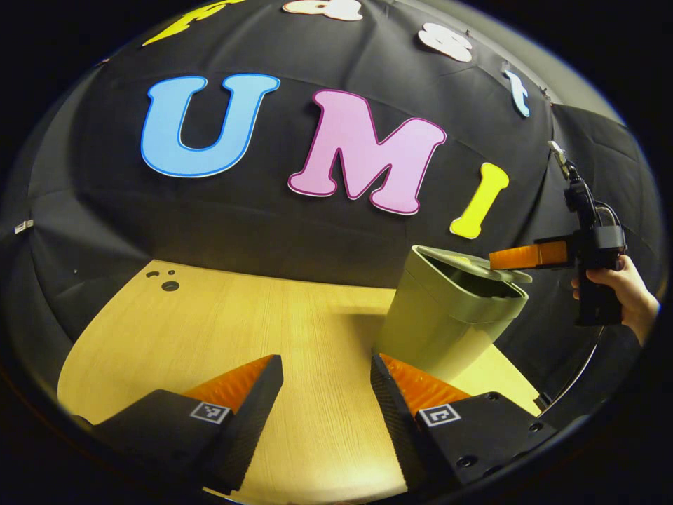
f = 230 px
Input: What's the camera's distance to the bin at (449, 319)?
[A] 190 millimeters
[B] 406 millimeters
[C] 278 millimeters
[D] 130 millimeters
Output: C
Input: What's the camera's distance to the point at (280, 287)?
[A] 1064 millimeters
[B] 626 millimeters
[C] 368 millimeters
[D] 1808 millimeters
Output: B
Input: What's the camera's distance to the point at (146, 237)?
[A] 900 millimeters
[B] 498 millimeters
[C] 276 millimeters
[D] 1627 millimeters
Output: B
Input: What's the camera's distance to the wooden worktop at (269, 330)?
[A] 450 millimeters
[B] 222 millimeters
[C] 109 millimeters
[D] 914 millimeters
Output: A
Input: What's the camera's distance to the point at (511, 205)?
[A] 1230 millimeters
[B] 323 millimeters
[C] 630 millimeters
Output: C
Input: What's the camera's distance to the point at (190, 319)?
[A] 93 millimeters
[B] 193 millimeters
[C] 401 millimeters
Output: C
